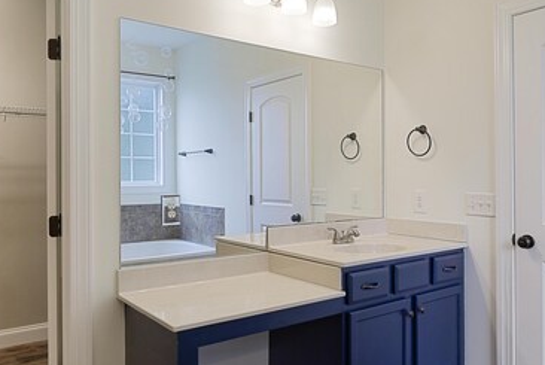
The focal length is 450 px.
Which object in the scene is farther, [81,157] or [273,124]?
[273,124]

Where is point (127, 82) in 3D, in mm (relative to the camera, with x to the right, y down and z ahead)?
(-650, -447, 1988)

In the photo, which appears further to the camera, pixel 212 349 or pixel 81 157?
pixel 212 349

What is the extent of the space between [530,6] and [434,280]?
1.48m

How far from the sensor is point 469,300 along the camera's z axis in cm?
256

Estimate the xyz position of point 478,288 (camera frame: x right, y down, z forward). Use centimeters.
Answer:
(115, 59, 252)

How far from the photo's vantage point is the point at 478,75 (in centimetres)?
250

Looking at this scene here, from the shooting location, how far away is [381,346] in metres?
2.13

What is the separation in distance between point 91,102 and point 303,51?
1.27m

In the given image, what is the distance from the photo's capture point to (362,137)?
2.94 m

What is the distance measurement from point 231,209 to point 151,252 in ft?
1.63

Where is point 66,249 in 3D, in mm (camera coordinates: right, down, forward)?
(-865, 280, 1867)

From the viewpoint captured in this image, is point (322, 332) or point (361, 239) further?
point (361, 239)

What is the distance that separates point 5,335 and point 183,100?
254 cm

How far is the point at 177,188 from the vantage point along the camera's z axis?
2.18m

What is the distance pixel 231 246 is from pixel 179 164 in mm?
508

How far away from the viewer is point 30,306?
11.5 feet

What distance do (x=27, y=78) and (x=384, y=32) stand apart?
2.73 metres

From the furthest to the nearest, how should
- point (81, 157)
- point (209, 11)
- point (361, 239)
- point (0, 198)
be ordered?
point (0, 198) → point (361, 239) → point (209, 11) → point (81, 157)

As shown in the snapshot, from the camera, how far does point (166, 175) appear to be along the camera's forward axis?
213 centimetres

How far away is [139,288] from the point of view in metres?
1.98

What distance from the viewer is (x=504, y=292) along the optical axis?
2.38m

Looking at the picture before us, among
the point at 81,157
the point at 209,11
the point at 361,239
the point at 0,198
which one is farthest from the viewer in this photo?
the point at 0,198
